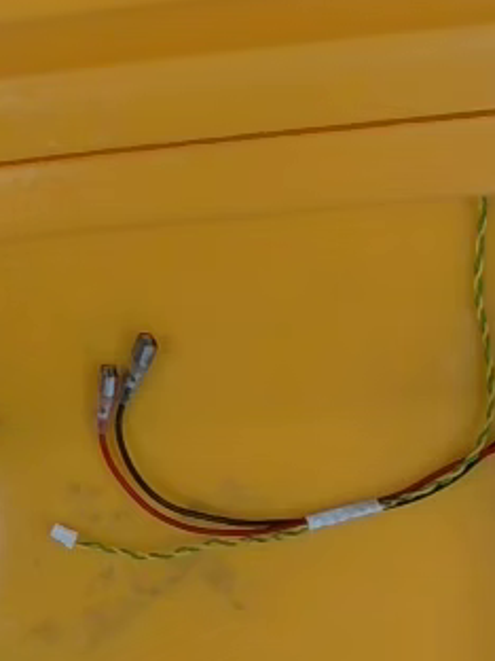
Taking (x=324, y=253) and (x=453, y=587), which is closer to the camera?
(x=324, y=253)

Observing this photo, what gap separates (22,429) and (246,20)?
0.14 meters

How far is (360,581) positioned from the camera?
282 mm

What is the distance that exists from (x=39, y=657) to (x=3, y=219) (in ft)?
0.63

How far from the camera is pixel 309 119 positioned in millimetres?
153

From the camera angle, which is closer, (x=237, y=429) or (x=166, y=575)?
(x=237, y=429)

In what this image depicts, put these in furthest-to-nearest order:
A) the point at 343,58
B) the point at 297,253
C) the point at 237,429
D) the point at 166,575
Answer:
the point at 166,575 > the point at 237,429 > the point at 297,253 > the point at 343,58

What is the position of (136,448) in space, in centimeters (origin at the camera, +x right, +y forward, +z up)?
(-3.4, 25.5, -3.6)

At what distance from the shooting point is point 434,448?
0.26 metres

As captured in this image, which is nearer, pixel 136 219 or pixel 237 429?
pixel 136 219

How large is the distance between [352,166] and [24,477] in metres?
0.15

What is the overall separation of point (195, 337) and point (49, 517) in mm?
79

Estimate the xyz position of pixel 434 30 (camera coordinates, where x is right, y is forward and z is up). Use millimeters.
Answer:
(33, 149, 53)

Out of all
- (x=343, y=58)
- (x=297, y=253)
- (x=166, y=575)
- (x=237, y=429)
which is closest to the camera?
(x=343, y=58)

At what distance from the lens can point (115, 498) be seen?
10.33 inches

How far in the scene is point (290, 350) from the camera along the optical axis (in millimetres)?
243

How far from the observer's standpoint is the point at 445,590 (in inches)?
11.23

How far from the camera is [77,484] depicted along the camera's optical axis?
0.851 feet

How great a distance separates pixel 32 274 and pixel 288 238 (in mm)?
71

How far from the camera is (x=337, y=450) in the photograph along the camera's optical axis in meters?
0.26

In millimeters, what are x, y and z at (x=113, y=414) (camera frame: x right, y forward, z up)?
(-40, 247, -25)

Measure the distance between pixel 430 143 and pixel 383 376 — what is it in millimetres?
104

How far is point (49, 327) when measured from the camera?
0.24 meters
